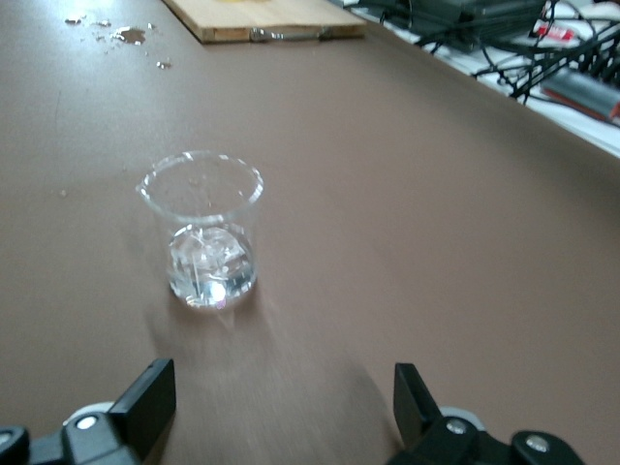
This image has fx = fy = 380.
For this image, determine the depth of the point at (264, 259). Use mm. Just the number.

207

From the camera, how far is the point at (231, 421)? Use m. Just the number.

0.144

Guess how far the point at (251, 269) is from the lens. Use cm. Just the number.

19.8

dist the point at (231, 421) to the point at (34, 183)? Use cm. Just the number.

19.5

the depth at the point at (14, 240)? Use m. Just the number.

0.196

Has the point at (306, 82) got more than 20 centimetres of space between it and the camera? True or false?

true

